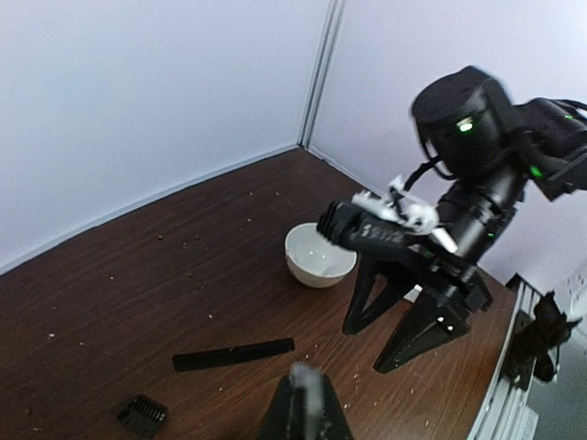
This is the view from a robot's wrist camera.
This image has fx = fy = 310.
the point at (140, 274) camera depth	17.8 inches
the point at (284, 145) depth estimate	34.4 inches
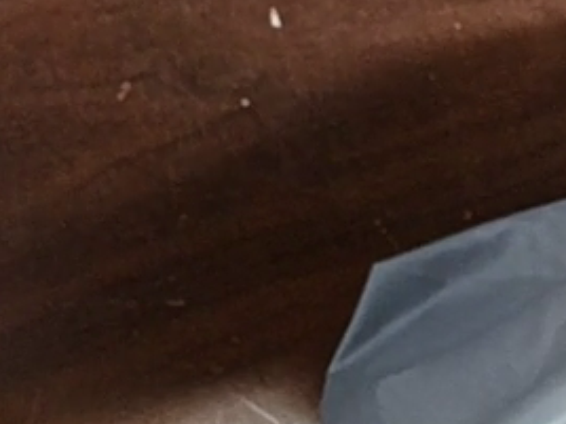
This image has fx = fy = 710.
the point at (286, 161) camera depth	6.6 inches
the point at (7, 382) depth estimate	6.3 inches
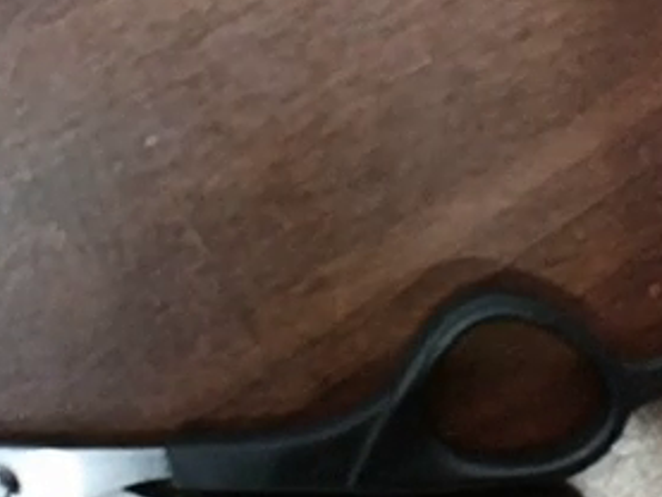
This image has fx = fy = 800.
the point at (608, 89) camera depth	3.8 inches
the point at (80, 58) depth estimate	3.7 inches
